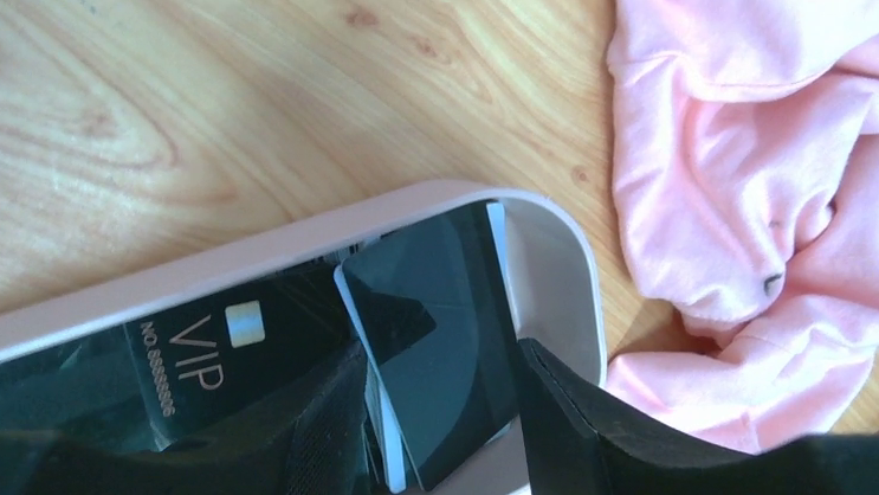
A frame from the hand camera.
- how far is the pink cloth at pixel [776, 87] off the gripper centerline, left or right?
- 0.118 metres right
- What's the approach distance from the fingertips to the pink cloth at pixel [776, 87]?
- approx. 0.092 metres
